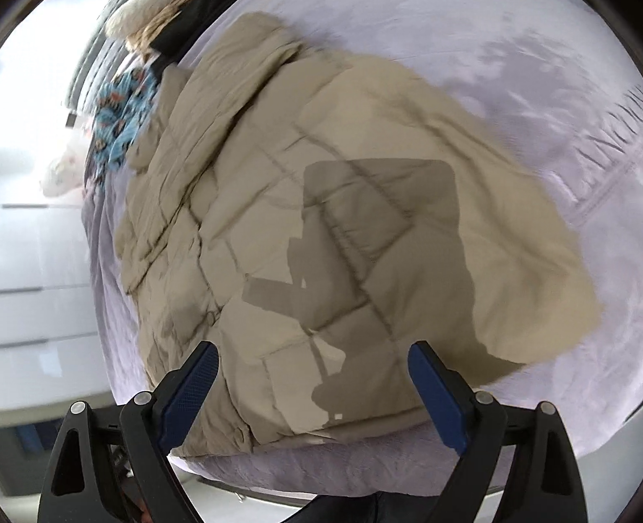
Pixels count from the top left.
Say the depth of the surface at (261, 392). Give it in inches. 7.1
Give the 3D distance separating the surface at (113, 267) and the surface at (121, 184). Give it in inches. 9.4
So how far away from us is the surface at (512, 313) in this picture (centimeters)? 9.5
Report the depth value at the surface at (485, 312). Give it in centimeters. 10.4
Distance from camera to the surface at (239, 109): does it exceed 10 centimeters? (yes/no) Yes
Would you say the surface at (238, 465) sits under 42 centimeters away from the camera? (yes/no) Yes
